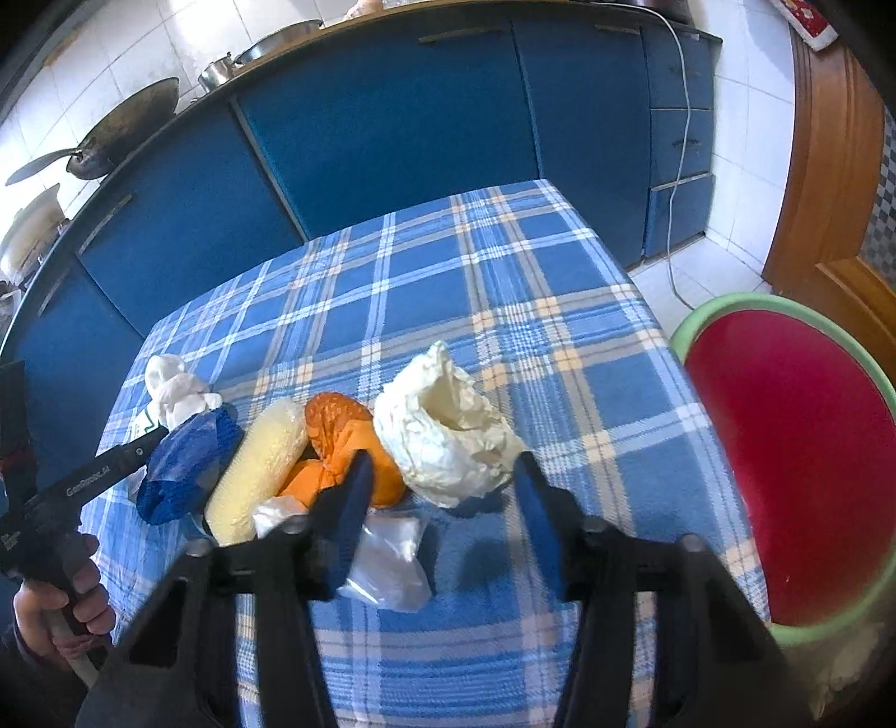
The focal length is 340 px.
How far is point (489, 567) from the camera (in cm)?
11.4
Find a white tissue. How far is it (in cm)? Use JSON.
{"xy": [452, 446], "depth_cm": 9.7}
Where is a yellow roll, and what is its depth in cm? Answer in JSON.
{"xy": [275, 441], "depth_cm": 14.7}
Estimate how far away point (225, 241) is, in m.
0.45
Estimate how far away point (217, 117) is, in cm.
31.0
